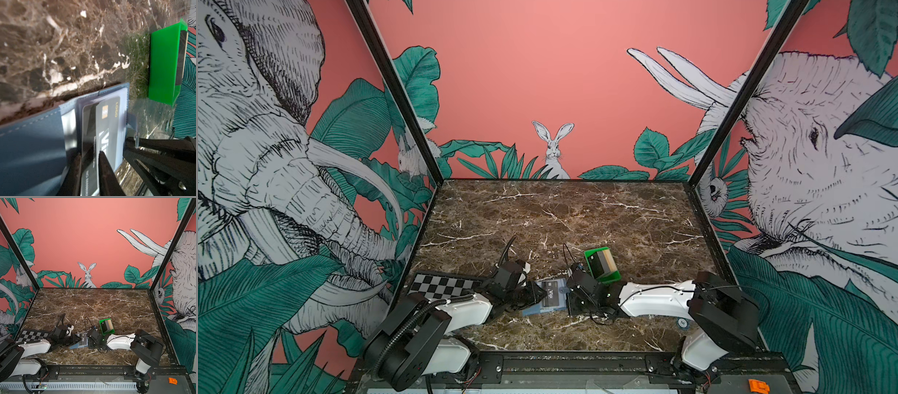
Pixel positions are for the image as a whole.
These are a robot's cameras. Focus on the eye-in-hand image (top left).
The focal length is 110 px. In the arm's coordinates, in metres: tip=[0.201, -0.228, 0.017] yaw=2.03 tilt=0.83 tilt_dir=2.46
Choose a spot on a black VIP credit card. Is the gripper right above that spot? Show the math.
Black VIP credit card: pixel (106, 119)
Going straight down, the gripper lands at: (87, 158)
Error right in the picture: about 0.024 m
Error up in the picture: about 0.026 m
Picture right, in the arm's axes = (cos(yaw), sin(yaw)) = (cos(2.03), sin(2.03)) = (-0.443, 0.896)
Picture up, in the arm's axes = (-sin(yaw), cos(yaw)) = (-0.896, -0.443)
Move = error right * picture right + error up * picture up = 0.024 * (-0.443, 0.896) + 0.026 * (-0.896, -0.443) = (-0.034, 0.010) m
New position = tip + move = (0.201, -0.228) + (-0.034, 0.010) = (0.167, -0.218) m
Length of the move = sqrt((-0.034)^2 + 0.010^2) = 0.035 m
Lined up (within 0.02 m)? 0.035 >= 0.02, so no
